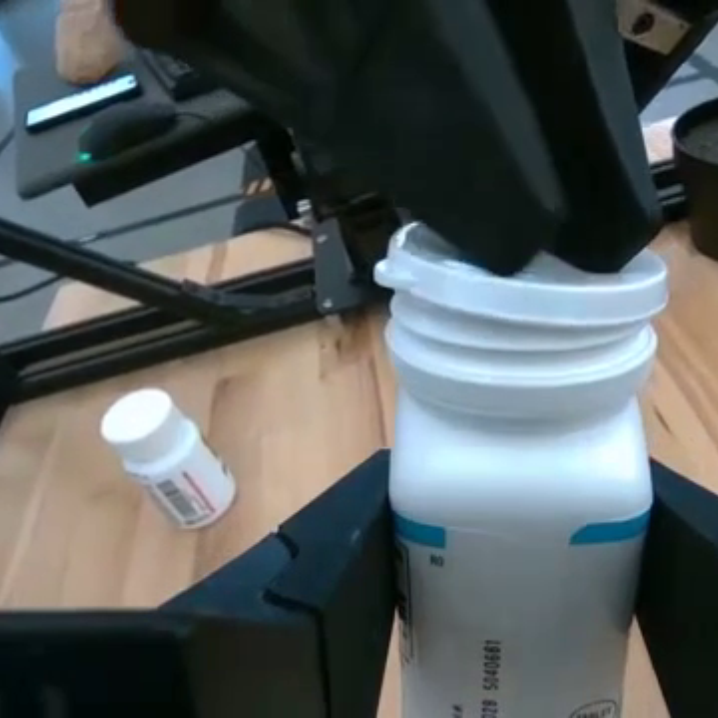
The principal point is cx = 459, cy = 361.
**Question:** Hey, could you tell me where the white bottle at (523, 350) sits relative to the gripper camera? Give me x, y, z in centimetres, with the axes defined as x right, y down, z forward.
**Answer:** (0.8, -0.2, 7.6)

